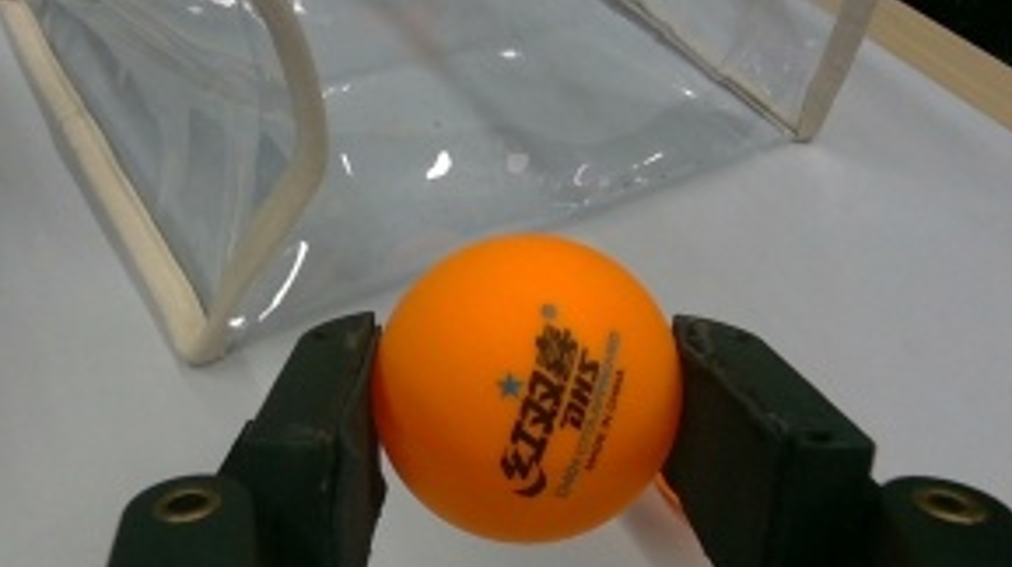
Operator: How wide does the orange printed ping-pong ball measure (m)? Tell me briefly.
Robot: To fit around the orange printed ping-pong ball, the fingers should spread 0.031 metres.
